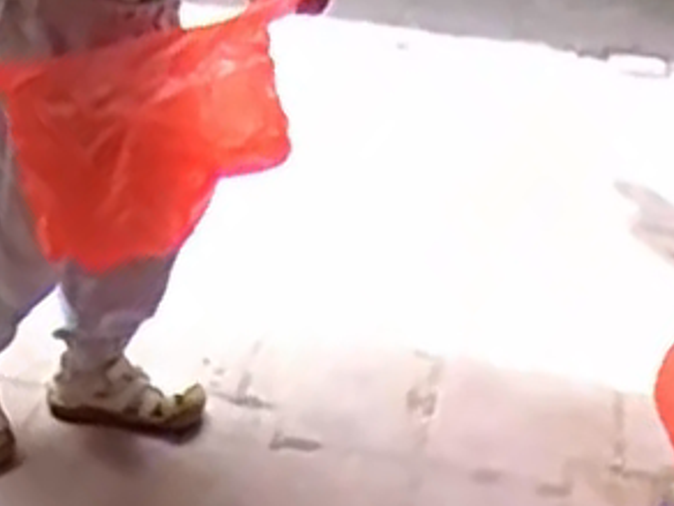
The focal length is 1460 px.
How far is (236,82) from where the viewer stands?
1.331 metres

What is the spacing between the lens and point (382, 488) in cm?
149.7

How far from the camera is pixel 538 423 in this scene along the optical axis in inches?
64.40

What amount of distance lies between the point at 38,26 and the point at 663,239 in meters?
1.177

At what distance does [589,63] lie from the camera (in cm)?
271.4

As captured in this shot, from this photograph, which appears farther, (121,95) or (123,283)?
(123,283)

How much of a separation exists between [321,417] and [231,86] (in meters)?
0.450

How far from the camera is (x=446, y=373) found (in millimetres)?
1670

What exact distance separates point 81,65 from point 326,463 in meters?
0.521

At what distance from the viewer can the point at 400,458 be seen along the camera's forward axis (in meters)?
1.545

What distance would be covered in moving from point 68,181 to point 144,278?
17.0 cm

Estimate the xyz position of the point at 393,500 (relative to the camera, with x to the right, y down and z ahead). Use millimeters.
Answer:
(57, 252, 1485)

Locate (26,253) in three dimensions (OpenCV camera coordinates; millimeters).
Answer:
(-300, 0, 1391)

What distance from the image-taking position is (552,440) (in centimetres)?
160.7

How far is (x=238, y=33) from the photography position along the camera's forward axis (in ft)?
4.519

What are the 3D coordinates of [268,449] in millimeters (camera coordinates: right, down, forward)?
(-72, 208, 1538)

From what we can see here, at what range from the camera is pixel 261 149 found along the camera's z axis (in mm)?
1348

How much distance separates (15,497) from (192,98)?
0.449 meters

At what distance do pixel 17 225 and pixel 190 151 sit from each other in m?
0.183
